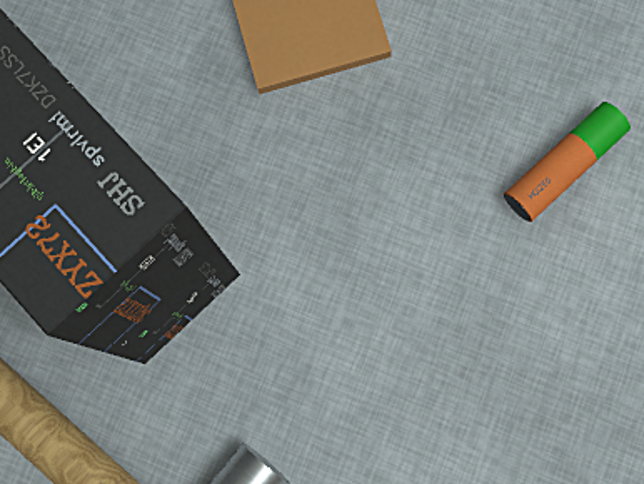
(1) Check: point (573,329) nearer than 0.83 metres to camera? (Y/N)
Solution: Y.
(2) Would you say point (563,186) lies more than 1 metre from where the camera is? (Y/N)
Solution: N.
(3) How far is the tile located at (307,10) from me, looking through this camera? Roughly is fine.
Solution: 0.51 metres.
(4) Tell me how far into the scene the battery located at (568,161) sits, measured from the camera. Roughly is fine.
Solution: 0.49 metres.
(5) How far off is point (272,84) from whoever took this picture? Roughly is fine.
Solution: 0.51 metres.
